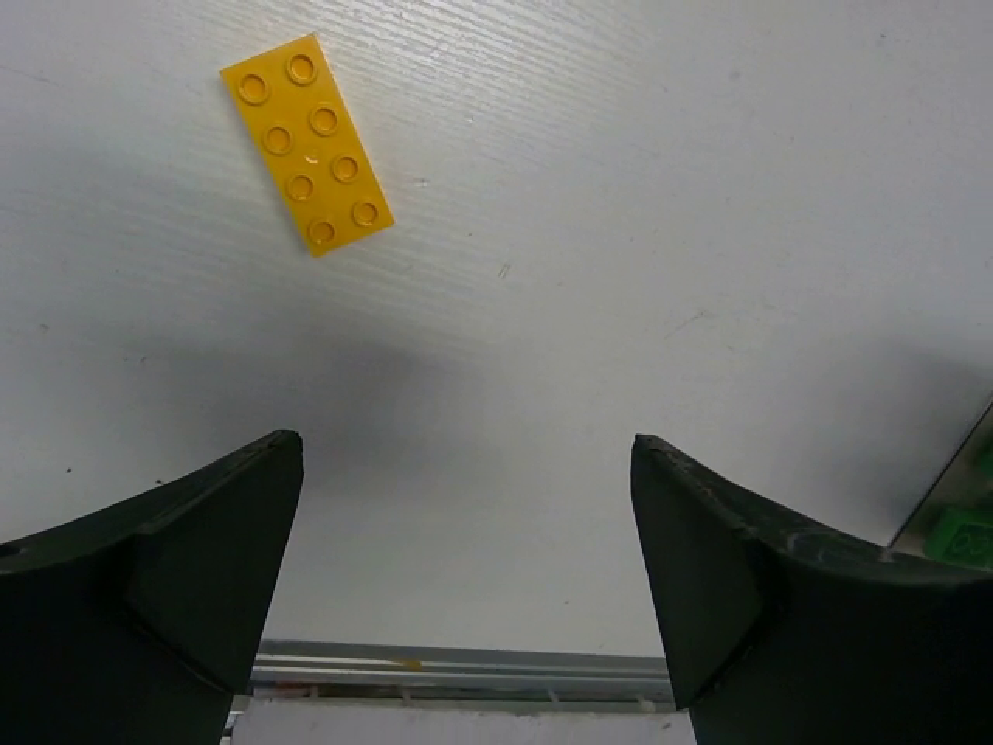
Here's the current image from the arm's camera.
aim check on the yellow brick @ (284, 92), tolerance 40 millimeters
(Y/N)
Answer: N
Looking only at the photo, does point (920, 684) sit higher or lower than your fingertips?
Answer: lower
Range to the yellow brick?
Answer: 190 millimeters
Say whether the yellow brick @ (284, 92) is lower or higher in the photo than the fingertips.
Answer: higher
